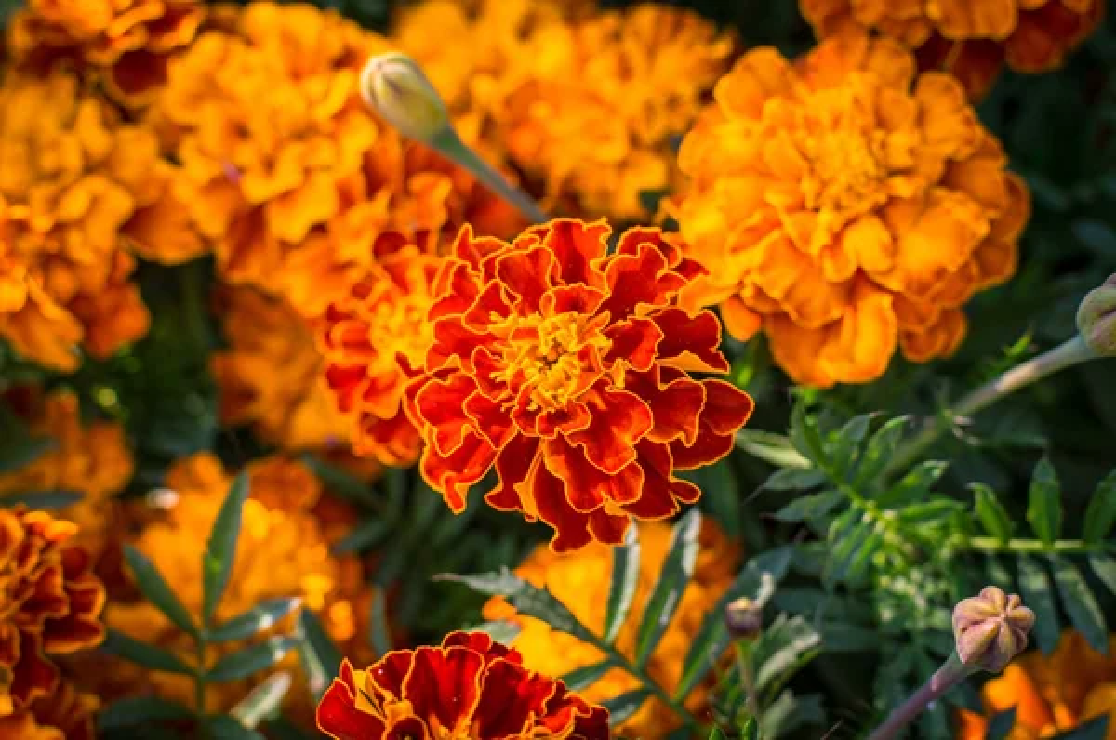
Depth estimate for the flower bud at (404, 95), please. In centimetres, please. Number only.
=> 32.2
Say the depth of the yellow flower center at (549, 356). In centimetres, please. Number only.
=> 29.1
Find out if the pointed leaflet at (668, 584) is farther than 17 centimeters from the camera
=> yes
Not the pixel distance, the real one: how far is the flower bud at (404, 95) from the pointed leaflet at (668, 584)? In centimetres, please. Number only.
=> 8.3
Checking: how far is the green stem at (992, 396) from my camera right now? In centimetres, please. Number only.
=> 31.5
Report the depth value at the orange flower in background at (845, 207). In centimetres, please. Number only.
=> 31.6
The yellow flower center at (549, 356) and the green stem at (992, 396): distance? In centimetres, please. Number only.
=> 6.9
